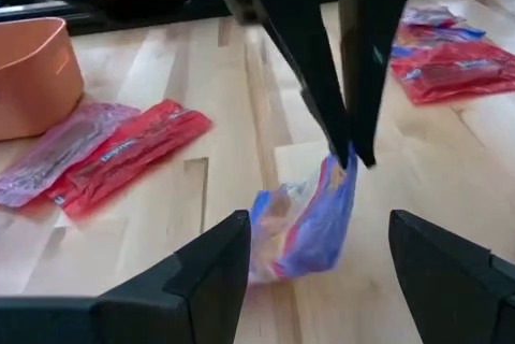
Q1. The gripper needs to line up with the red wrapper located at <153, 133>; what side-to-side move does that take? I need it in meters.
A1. 0.106 meters to the left.

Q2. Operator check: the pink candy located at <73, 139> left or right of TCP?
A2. Left.

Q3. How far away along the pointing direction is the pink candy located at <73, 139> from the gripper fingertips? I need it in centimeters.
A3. 14.6 centimeters.

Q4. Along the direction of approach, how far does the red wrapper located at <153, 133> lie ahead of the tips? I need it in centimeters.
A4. 14.1 centimeters.

